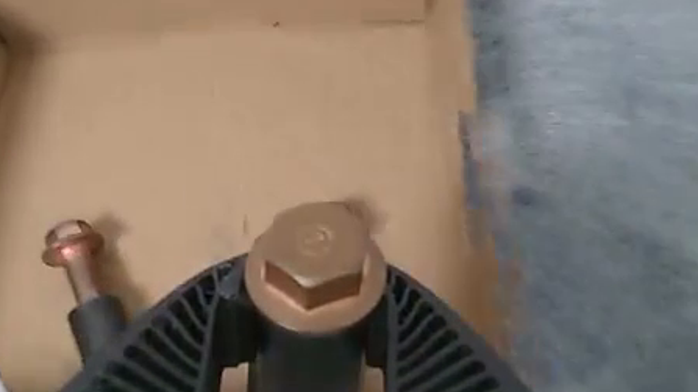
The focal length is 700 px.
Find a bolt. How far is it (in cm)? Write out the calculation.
Location: (74, 241)
Edges: (42, 258), (93, 263)
Size in pixels = sqrt((93 - 42)^2 + (263 - 258)^2) = 51 px
Actual size ≈ 1.9 cm
Depth = focal length * actual size / size in pixels = 700 * 1.9 / 51 = 26.1 cm
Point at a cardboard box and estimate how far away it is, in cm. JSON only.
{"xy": [170, 77], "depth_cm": 31.2}
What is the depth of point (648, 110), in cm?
29.0
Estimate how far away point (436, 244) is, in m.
0.265
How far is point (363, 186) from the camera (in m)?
0.279
